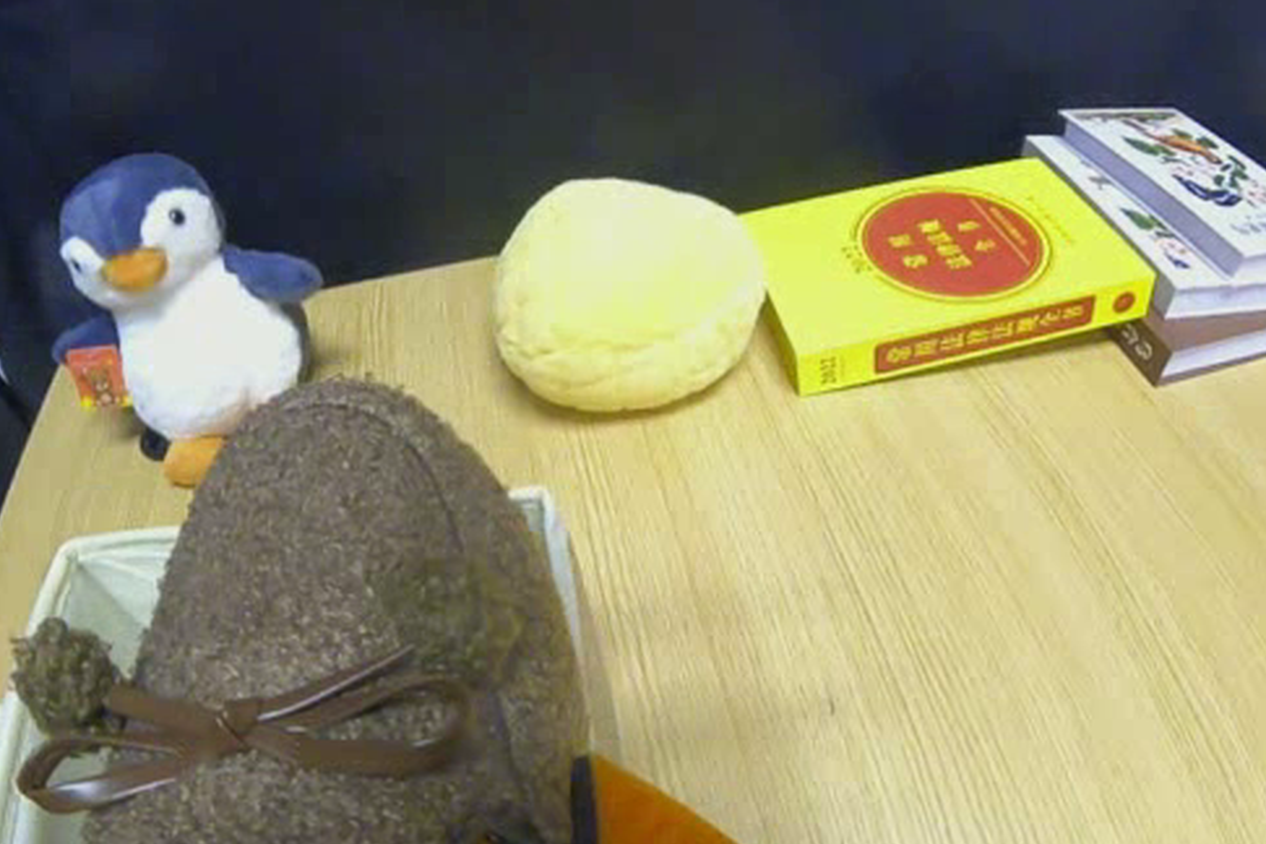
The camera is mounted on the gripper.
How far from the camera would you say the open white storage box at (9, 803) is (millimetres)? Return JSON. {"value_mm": 198}
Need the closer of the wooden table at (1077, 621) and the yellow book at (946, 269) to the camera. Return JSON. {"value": "wooden table"}
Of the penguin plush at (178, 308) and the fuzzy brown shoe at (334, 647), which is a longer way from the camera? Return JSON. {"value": "penguin plush"}
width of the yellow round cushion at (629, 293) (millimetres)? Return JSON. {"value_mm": 155}
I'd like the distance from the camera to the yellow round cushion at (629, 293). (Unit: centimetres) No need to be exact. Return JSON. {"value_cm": 45}
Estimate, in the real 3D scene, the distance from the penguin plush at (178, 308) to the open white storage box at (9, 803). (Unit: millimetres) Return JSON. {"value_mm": 350}
